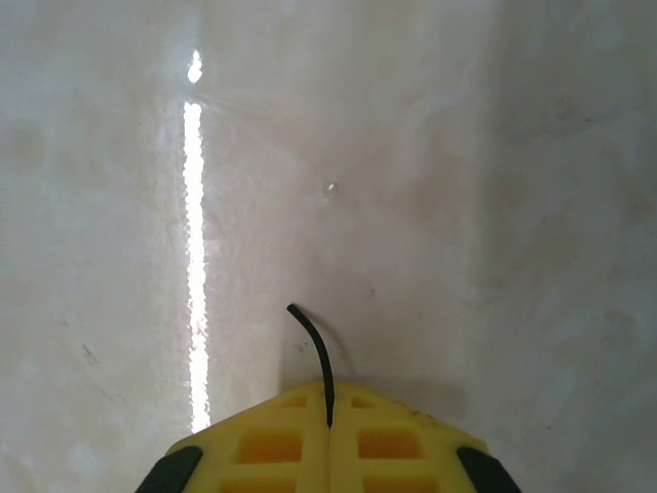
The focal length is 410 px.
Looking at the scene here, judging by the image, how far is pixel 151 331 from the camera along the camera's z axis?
92 mm

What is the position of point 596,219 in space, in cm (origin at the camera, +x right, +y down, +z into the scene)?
(5.5, -0.6, 8.2)

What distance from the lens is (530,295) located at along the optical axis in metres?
0.086

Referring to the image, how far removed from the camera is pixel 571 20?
0.250 feet

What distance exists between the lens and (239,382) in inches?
3.67

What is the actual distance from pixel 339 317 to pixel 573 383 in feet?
0.177

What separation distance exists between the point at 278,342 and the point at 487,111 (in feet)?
0.215

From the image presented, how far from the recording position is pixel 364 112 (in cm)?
8.1

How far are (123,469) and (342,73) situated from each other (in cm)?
10.6

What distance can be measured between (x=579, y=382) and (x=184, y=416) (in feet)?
0.298

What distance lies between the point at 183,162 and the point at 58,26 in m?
0.037

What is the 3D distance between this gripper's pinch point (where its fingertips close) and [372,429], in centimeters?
2.3

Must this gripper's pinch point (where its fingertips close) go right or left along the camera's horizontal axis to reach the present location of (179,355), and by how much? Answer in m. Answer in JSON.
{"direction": "left", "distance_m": 0.035}

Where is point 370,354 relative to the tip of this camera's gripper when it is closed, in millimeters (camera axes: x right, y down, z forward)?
(9, -12, -3)

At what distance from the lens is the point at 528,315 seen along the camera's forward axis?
8.7 centimetres

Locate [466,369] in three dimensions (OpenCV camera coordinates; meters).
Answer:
(0.031, 0.026, 0.090)

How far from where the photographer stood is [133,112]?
0.275ft

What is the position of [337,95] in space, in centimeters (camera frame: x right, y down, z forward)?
(0.2, -3.1, 8.1)

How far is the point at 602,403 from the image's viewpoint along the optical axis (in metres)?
0.089

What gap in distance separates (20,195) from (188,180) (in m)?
0.039

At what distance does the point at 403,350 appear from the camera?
9.0cm
